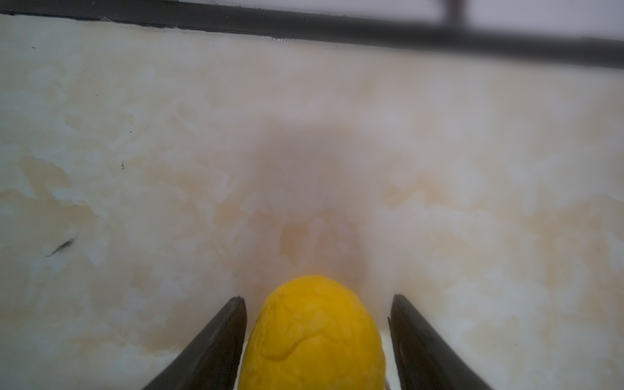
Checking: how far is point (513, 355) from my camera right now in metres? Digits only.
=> 0.114
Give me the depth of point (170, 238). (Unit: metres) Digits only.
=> 0.114
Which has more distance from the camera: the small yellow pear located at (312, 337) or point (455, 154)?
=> point (455, 154)
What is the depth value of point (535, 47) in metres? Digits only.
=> 0.167
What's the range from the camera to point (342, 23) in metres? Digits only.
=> 0.159
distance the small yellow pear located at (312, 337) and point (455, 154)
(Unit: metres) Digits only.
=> 0.126
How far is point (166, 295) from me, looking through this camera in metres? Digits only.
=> 0.109
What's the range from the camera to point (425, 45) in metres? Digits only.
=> 0.156
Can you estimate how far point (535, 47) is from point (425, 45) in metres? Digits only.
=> 0.091
